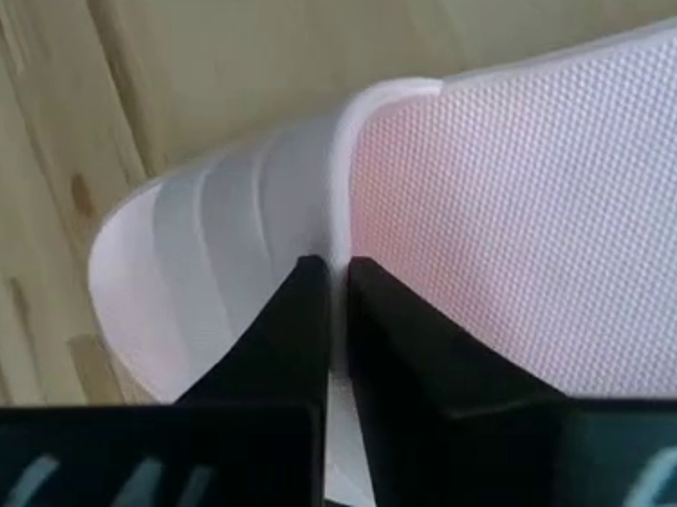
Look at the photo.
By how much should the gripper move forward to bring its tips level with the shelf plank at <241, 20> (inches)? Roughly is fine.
12 in.
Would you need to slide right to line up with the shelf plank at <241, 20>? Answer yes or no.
No.
